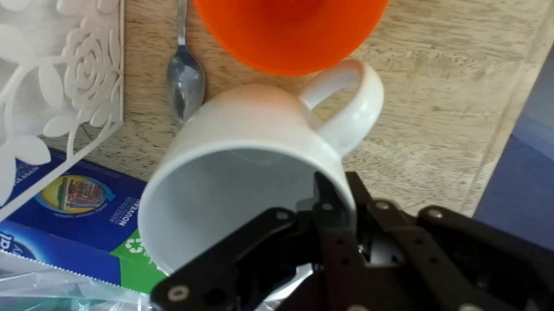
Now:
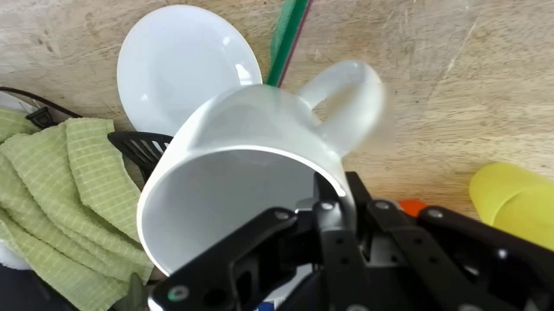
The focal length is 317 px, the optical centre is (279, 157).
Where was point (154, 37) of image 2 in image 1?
out of view
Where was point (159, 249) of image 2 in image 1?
moved
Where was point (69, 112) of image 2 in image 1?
out of view
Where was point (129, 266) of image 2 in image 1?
out of view
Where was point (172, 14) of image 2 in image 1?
out of view
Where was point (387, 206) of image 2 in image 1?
on the gripper
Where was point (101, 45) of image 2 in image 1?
out of view
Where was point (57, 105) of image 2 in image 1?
out of view
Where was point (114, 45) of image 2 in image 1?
out of view
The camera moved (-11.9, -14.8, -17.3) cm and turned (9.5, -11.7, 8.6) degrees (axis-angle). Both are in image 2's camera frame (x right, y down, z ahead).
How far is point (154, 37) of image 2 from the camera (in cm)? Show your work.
Same point in image 1: out of view, so can't triangulate
Estimated depth ≈ 34.5 cm
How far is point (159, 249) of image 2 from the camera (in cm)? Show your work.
Same point in image 1: it moved, so can't triangulate
Estimated depth ≈ 15.4 cm
